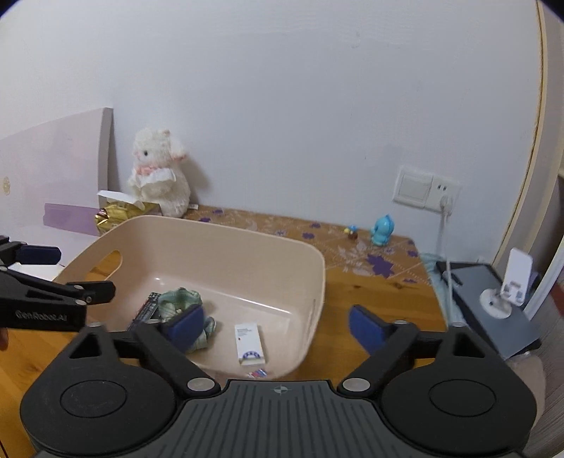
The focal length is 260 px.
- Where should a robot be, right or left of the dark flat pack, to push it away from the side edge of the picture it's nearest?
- left
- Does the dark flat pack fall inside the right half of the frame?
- no
